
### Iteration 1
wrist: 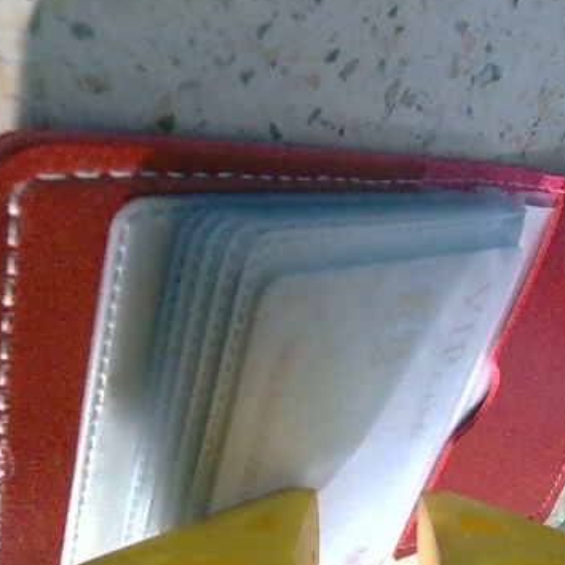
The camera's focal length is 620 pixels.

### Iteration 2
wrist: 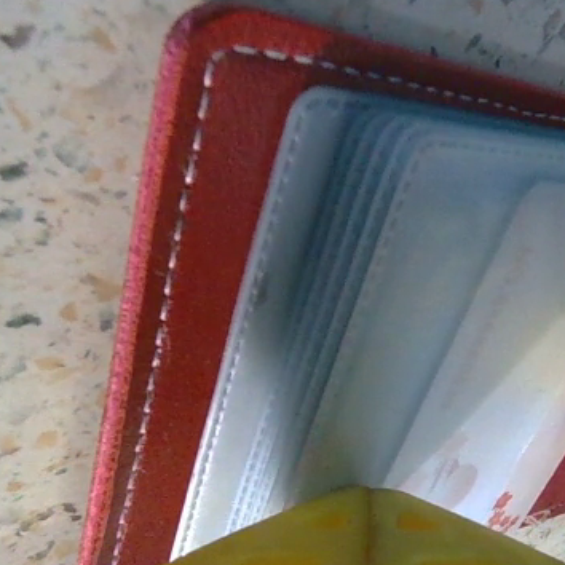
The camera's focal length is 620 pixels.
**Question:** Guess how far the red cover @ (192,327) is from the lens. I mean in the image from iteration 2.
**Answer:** 65 millimeters.

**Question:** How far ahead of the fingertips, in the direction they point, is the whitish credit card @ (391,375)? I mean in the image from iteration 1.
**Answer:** 11 millimeters.

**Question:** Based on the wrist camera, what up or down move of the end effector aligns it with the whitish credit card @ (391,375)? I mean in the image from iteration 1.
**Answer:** 19 millimeters up.

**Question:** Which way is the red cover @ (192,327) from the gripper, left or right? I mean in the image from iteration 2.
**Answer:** Left.

